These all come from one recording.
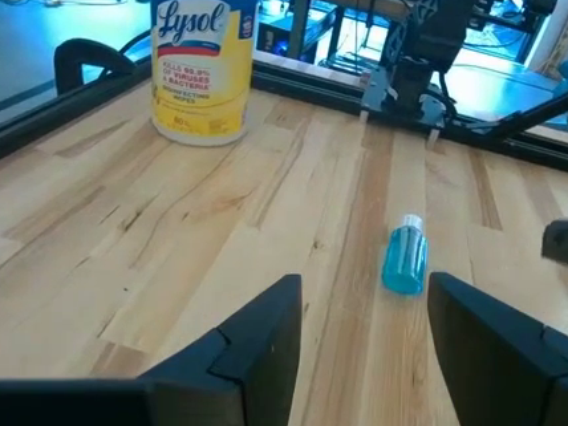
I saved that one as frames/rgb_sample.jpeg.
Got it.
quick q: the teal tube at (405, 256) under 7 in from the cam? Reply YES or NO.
NO.
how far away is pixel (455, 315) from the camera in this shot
3.3 in.
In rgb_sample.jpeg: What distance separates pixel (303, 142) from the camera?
21.3 in.
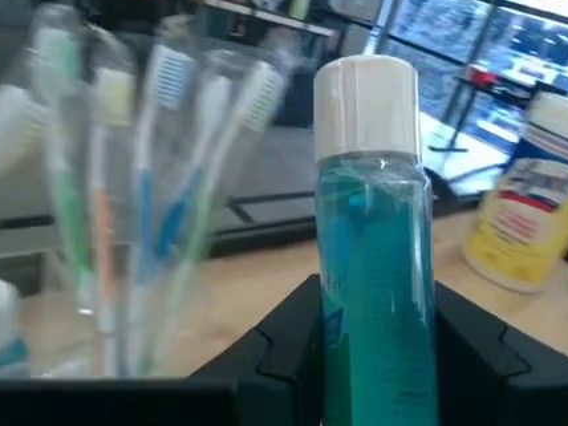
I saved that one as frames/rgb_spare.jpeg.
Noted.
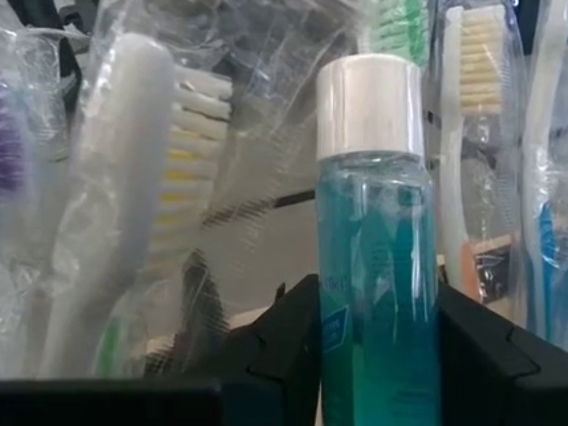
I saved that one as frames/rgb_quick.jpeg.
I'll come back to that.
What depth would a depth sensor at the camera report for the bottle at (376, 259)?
3.2 in.
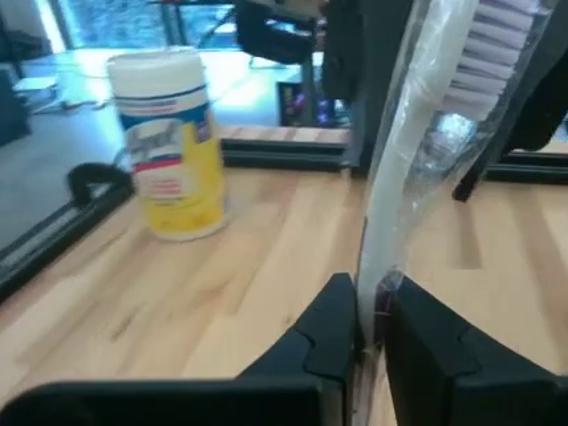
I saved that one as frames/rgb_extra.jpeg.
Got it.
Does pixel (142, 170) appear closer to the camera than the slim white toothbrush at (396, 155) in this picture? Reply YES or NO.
NO.
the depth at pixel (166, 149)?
19.0 in.
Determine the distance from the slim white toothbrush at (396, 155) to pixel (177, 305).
15.7 in.
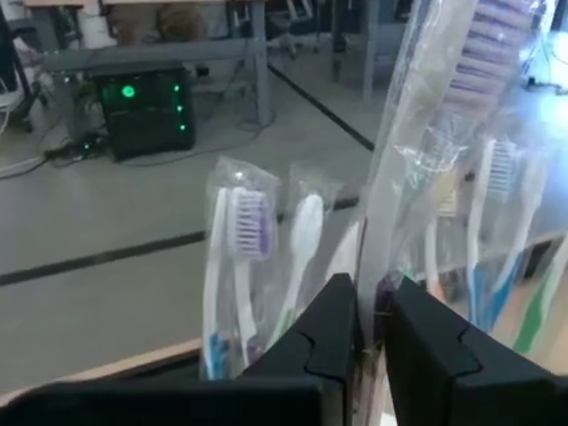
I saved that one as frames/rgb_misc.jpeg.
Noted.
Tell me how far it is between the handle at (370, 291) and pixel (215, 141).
117.7 in.
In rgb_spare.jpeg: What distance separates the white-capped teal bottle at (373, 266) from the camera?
3.0 in.
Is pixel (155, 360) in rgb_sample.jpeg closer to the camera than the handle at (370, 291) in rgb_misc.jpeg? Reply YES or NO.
NO.
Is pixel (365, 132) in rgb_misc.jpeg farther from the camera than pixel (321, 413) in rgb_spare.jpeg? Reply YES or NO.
YES.
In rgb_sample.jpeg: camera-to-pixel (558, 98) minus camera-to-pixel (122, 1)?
-140.3 in.
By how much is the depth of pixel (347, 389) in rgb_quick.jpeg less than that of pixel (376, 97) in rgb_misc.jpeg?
142.6 in.
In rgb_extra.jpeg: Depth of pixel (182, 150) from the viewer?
19.2 in.
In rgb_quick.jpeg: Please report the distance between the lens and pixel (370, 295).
3.1 in.
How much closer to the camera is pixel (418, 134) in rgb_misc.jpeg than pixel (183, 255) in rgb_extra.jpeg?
17.2 in.
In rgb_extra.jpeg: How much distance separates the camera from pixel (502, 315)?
15.1 in.
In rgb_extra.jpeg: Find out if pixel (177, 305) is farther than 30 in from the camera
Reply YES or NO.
NO.
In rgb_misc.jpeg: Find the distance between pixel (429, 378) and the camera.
2.5 in.
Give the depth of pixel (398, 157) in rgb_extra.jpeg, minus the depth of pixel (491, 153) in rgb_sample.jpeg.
-20.7 in.
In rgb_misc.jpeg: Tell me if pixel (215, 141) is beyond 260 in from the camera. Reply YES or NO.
NO.
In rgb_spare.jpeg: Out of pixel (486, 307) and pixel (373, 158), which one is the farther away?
Pixel (486, 307).
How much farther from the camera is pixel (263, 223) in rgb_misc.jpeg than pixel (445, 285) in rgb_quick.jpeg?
3.6 in.
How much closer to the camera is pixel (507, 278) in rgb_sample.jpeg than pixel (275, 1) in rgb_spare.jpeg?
131.3 in.
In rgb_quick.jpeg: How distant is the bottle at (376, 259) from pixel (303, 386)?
1.0 in.
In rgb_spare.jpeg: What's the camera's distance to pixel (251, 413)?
1.5 in.
